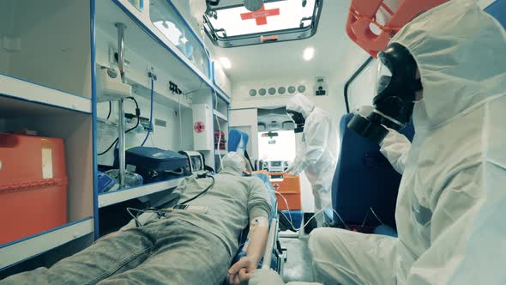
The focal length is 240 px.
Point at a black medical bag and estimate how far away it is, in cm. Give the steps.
Position in the image: (155, 163)
Opposite edges: (125, 159), (188, 166)
Size in pixels = √((188 − 125)² + (166 − 159)²) = 63 px
True size ≈ 44.0 cm
Distance from the camera = focal length × true size / size in pixels = 240 × 44.0 / 63 = 167.6 cm
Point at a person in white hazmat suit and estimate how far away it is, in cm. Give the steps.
Position in the image: (314, 150)
Opposite edges: (304, 95), (322, 221)
Size in pixels = √((322 − 304)² + (221 − 95)²) = 127 px
True size ≈ 142.7 cm
Distance from the camera = focal length × true size / size in pixels = 240 × 142.7 / 127 = 269.7 cm
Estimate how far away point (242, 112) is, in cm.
380.6
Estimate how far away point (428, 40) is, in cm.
96.3
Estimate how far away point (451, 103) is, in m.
0.930
